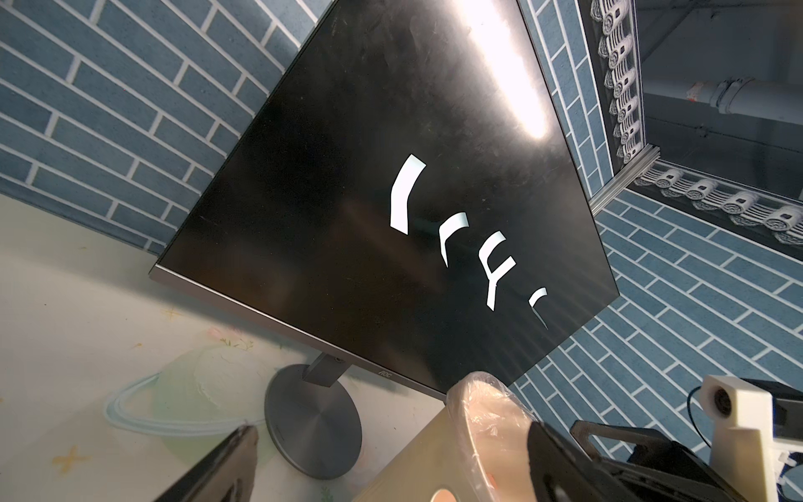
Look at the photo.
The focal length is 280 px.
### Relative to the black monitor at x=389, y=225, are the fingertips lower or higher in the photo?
Lower

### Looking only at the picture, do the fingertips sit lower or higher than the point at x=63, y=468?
Higher

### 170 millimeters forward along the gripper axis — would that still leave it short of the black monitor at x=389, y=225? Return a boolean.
True

